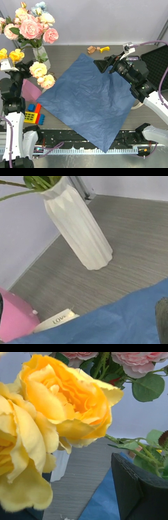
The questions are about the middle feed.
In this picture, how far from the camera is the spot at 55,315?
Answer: approximately 625 millimeters
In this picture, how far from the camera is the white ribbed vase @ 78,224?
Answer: approximately 593 millimeters
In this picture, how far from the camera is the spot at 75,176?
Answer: approximately 936 millimeters
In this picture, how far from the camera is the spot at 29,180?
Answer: approximately 535 millimeters
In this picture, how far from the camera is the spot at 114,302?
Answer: approximately 586 millimeters
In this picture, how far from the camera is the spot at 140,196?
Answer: approximately 807 millimeters
